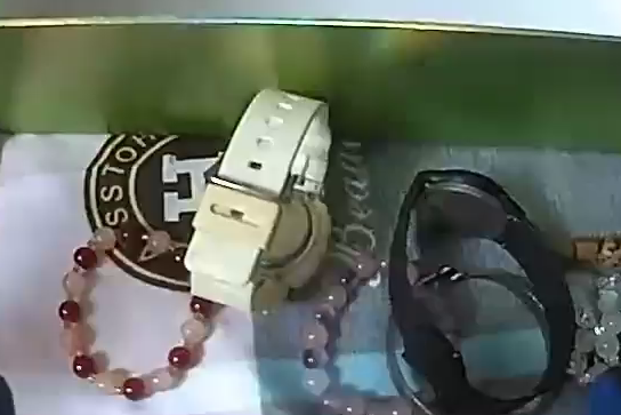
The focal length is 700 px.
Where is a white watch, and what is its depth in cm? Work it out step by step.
Position in the image: (263, 213)
Opposite edges: (242, 310), (296, 94)
Apparent size = sqrt((296 - 242)^2 + (310 - 94)^2) = 223 px
Actual size: about 6.5 cm
Depth = focal length * actual size / apparent size = 700 * 6.5 / 223 = 20.4 cm
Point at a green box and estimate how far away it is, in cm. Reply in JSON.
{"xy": [345, 97], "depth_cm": 23.6}
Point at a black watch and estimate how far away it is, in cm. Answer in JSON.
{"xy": [470, 314], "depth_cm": 23.3}
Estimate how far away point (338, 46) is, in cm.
20.8
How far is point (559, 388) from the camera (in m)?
0.213
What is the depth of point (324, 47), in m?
0.210
